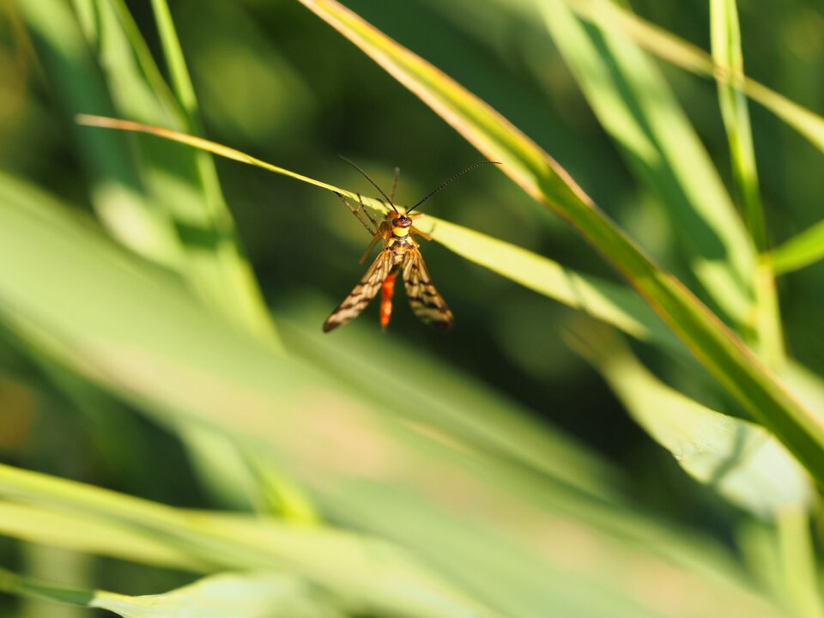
I'd like the distance from the camera to the scorpion fly.
Answer: 162 millimetres
I'm wondering how far the scorpion fly located at [394, 263] is from the surface at [717, 253].
Answer: 51 millimetres
Roughly how much farther back than the surface at [717, 253] is the surface at [799, 19]?
Answer: 28 millimetres
